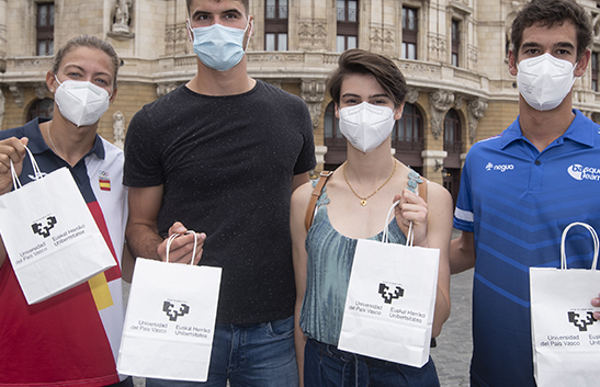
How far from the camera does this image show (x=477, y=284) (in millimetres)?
2628

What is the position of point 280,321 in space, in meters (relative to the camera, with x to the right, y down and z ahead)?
(-0.11, 0.71, 2.75)

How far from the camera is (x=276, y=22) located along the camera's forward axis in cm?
2604

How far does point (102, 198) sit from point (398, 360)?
1.89 meters

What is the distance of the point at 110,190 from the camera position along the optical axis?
2953mm

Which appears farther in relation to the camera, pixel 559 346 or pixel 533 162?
pixel 533 162

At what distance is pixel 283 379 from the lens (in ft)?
8.79

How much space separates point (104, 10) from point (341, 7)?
12534mm

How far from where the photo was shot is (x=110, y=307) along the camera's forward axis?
9.34ft

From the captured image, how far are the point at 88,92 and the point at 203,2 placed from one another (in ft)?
2.74

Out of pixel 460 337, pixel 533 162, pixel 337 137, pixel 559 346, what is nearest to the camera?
pixel 559 346

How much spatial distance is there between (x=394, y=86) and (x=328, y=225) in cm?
80

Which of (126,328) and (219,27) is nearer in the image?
(126,328)

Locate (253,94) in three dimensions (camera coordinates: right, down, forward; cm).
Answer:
(-26, -56, 282)

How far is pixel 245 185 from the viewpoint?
106 inches

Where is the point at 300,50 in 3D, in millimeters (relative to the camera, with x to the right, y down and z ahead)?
(11, -7099, 24562)

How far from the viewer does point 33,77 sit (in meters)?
27.1

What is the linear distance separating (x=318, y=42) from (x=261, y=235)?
2391 cm

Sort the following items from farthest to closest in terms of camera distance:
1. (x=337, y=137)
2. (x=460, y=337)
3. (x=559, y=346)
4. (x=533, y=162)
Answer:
(x=337, y=137), (x=460, y=337), (x=533, y=162), (x=559, y=346)

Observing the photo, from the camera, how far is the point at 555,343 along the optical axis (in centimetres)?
214

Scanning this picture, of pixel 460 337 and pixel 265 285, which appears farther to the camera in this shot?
pixel 460 337

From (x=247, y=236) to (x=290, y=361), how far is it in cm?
73

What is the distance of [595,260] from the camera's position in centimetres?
216
